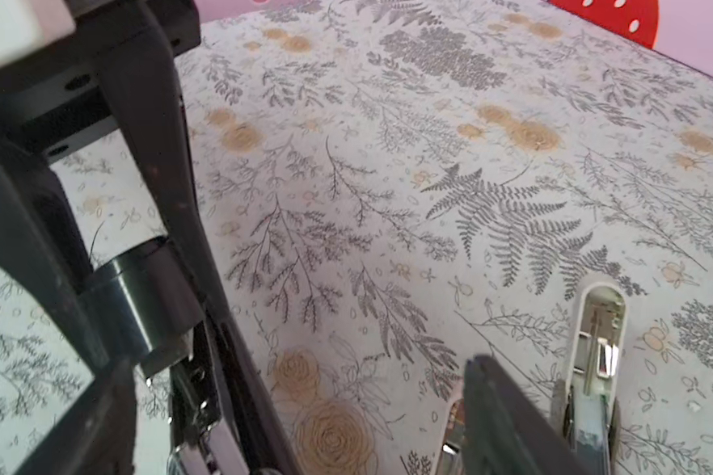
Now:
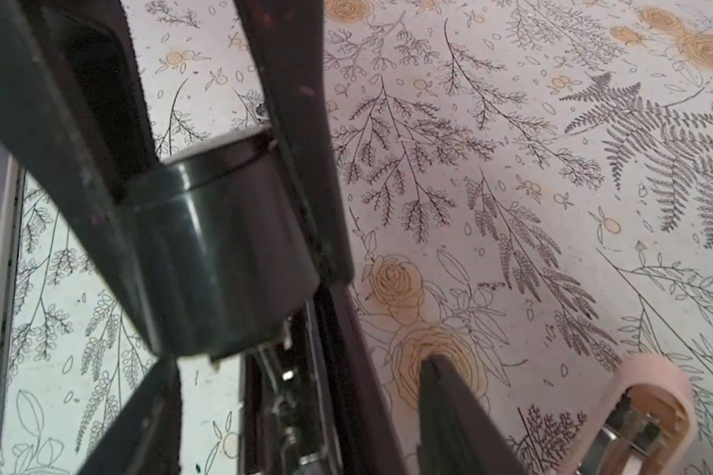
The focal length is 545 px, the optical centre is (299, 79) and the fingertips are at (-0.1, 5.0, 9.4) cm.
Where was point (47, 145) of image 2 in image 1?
[35, 268]
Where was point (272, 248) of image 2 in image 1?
[172, 295]
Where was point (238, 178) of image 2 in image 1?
[148, 260]
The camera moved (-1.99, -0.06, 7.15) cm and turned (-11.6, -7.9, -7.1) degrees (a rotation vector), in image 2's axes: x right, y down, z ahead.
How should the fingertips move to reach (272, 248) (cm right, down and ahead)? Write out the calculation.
Same point in image 1: (172, 295)
Lens distortion: small, but non-square pixels can throw off triangulation
Depth by eye ≈ 7.9 cm
Right of the camera = (x - centre x) * depth / focal length = (272 - 299) * 7.9 / 545 = -0.4 cm
Down from the camera = (y - centre y) * depth / focal length = (248 - 79) * 7.9 / 545 = 2.4 cm
From the fingertips = (right, down, depth) - fingertips = (-0.4, 2.4, 7.9) - (-0.1, 5.0, 9.4) = (-0.3, -2.6, -1.5) cm
Between the fingers? no
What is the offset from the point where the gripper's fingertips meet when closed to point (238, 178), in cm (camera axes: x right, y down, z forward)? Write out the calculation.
Same point in image 1: (148, 260)
Lens distortion: small
Corrected for the turn = (148, 260) rotated by (11.6, 7.9, 7.1) degrees = (218, 127)
Parallax in y = 127 - 178 = -51 px
Pixels from centre = 127 - 79 = 48 px
Depth = (focal length * move down - pixels from centre * move ahead) / parallax = (545 * (-0.06) - 48 * 7.15) / (-51) = (-32.7 - 343.2) / (-51) = -375.9 / (-51) = 7.4 cm
Right of the camera = (x - centre x) * depth / focal length = (238 - 299) * 7.4 / 545 = -0.8 cm
Down from the camera = (y - centre y) * depth / focal length = (178 - 79) * 7.4 / 545 = 1.3 cm
From the fingertips = (right, down, depth) - fingertips = (-0.8, 1.3, 7.4) - (-0.1, 5.0, 9.4) = (-0.7, -3.7, -2.0) cm
Between the fingers? no
